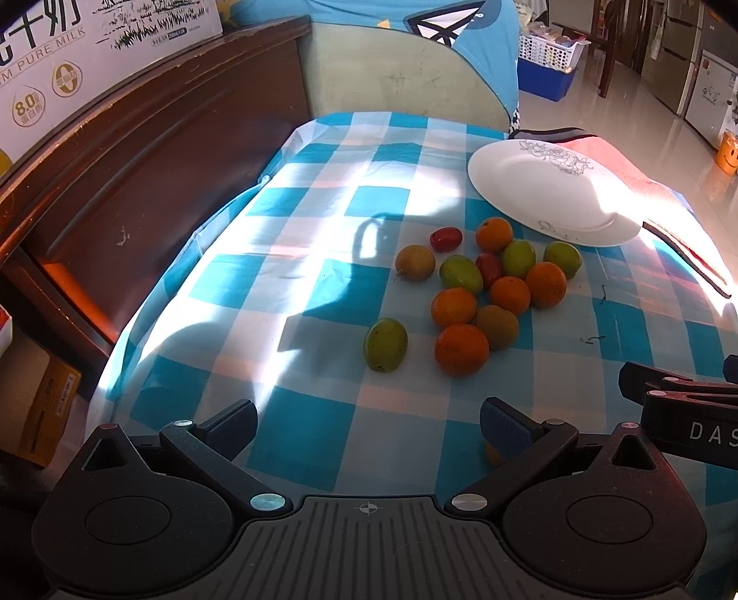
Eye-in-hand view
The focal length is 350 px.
**Question:** From this vantage point, how far off is the dark wooden headboard at [104, 207], in inches?
**Answer:** 7.2 inches.

**Question:** Before I do anything, I need to know how wide the green fruit at [385, 342] is. [inches]
**Answer:** 1.1 inches.

**Question:** I need to know which is nearer the camera, the green fruit at [385, 342] or the red fruit at [447, 238].
**Answer:** The green fruit.

**Question:** What distance is the white plate at [552, 188] from the camera at, in inches?
**Answer:** 12.8 inches.

